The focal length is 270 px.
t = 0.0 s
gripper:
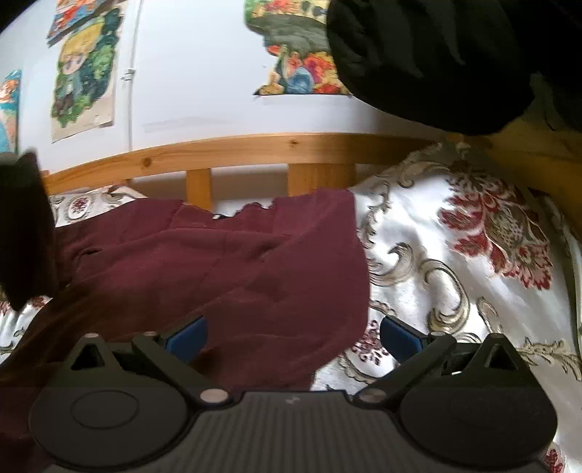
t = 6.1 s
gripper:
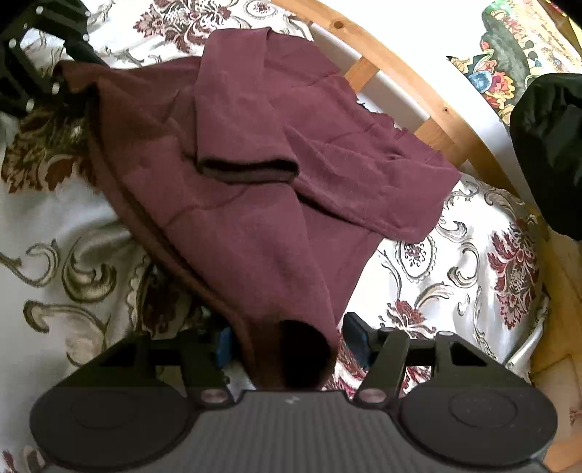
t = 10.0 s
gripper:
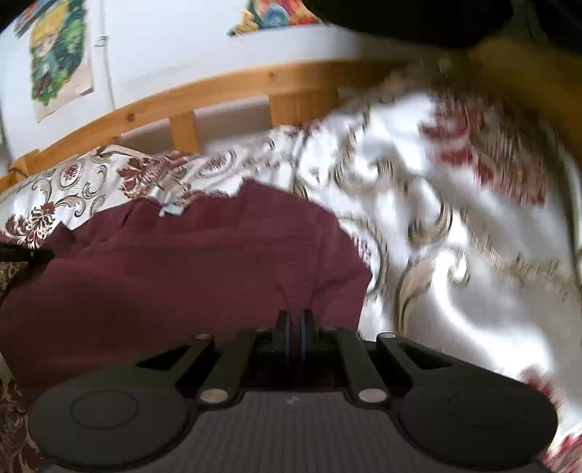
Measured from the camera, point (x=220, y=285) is 20.1 centimetres away.
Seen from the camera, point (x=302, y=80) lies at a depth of 39.1 centimetres.
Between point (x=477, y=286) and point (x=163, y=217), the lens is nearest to point (x=477, y=286).
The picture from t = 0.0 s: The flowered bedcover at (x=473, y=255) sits 21.5 centimetres from the camera.
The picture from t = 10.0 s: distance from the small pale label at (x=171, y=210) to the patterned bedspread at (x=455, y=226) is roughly 28.6 centimetres
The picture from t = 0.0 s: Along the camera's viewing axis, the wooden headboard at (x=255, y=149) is 44.8 centimetres out.
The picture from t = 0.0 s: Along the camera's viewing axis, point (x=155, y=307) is 25.1 centimetres out.
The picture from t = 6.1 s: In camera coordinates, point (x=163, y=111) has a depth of 19.9 centimetres.
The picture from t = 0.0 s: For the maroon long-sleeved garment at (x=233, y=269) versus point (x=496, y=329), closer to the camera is point (x=496, y=329).
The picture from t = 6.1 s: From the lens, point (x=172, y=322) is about 12.9 centimetres away.
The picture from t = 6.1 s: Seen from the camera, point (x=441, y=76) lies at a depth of 44.8 centimetres.
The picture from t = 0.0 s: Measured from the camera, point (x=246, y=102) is 48.0 centimetres away.
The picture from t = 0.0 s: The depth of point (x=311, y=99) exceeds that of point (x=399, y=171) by 12.2 centimetres.
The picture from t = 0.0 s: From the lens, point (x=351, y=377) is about 18.8 centimetres away.
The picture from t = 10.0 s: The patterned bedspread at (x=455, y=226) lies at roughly 17.0 centimetres from the camera.
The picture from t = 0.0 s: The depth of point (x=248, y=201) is 50.5 centimetres.
